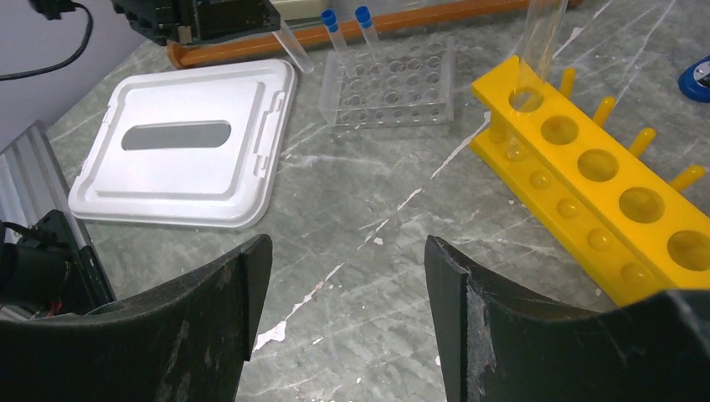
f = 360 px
(1) If the lid and the tube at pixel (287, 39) traded places in a tray, with the tube moving to where the lid is, which way in the image would the tube move, left or right?
Solution: left
(2) Suppose the lid is centered in the frame; which way should the camera turn to center the tube instead, right or left?
Solution: right
